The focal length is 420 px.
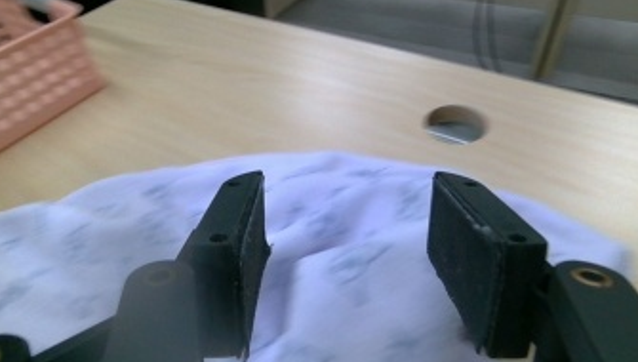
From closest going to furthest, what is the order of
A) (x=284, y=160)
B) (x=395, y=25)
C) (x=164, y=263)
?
(x=164, y=263) < (x=284, y=160) < (x=395, y=25)

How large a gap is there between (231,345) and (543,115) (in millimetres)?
341

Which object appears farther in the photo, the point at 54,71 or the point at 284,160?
the point at 54,71

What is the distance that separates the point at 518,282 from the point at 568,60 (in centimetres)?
171.4

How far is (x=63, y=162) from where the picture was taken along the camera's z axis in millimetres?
361

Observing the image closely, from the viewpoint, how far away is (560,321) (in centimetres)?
6.3

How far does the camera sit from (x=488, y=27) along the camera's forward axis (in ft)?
5.077

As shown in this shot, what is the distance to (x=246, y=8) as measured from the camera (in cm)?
138.2

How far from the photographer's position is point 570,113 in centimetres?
33.9

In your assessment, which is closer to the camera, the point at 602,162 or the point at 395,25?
the point at 602,162

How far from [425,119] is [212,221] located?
0.300 m

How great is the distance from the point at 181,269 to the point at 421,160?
27.2 cm

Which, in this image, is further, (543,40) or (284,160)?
(543,40)

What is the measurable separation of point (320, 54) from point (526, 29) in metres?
1.366

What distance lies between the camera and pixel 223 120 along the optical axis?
14.90 inches

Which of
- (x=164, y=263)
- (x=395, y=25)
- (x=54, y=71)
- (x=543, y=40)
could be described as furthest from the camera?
(x=395, y=25)

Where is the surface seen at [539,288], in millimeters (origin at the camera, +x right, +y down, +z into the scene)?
(38, 18, 71)

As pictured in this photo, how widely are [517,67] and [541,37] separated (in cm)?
13.2

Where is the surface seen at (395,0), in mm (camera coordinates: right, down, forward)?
(353, -838, 1922)

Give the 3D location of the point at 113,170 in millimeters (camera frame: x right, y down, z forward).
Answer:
(-175, -9, 347)

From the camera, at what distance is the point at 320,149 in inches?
13.18

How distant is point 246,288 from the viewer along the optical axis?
79 millimetres

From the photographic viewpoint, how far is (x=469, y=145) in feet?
1.063
